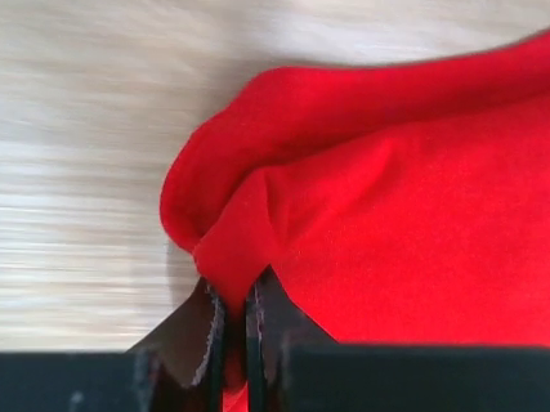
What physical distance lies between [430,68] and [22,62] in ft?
0.41

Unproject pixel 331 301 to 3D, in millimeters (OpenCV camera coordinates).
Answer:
(20, 34, 182)

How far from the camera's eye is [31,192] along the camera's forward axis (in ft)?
0.52

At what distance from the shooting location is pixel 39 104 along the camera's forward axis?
150 mm

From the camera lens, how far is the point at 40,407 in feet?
0.10

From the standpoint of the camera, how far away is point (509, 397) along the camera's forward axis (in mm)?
33

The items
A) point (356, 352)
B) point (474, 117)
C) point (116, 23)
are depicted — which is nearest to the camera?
point (356, 352)

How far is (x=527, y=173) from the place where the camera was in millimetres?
179

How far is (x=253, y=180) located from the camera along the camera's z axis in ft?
0.52

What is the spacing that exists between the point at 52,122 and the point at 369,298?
0.402 feet

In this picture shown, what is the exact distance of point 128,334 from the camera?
0.19 metres

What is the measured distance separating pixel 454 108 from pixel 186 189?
3.64 inches

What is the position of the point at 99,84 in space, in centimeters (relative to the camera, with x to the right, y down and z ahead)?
(-5.3, -3.7, 15.1)

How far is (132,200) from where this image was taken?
0.17 meters

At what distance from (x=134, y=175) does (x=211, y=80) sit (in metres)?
0.04

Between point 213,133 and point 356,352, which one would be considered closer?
point 356,352

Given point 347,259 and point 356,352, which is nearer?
point 356,352

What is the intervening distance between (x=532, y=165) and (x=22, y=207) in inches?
6.83

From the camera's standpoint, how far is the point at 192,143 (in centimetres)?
15.6

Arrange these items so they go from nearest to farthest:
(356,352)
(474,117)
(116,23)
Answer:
(356,352) < (116,23) < (474,117)

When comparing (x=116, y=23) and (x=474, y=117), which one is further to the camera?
(x=474, y=117)

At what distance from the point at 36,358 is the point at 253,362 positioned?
50 millimetres

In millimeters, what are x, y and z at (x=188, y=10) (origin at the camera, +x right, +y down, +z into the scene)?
(-25, -57, 147)
